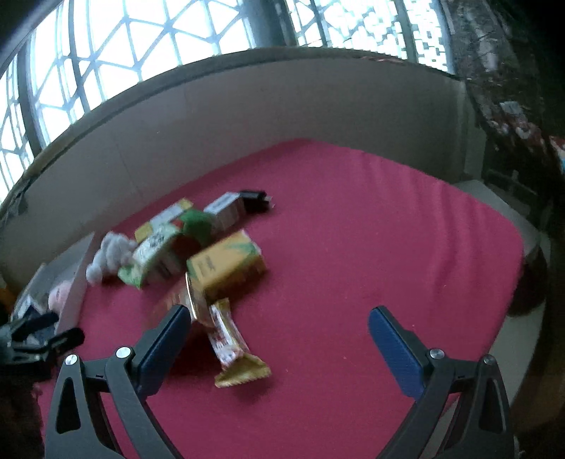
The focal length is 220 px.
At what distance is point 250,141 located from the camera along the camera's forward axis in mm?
531

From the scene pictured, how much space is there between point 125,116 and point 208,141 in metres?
0.230

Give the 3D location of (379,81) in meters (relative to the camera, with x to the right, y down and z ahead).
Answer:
(0.384, -0.622, 0.595)

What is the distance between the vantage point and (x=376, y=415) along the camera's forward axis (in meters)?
0.101

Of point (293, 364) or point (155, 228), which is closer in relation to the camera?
point (293, 364)

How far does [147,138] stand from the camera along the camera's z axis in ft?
1.311

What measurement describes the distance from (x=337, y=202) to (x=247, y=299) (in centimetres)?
17.9

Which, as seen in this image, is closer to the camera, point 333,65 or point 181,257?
point 181,257

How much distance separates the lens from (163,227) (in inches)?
10.02

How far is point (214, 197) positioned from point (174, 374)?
0.322m

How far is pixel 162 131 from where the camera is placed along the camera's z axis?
41.0cm

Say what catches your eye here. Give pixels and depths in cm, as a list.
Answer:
- snack wrapper (232, 350): 14.4 cm

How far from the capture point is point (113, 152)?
14.55 inches

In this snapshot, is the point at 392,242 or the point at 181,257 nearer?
the point at 392,242

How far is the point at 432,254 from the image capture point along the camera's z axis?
186 mm

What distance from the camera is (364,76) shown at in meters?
0.562

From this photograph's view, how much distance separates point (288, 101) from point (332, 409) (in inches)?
25.56

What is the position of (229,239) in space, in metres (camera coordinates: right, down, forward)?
(-0.055, -0.005, 0.236)
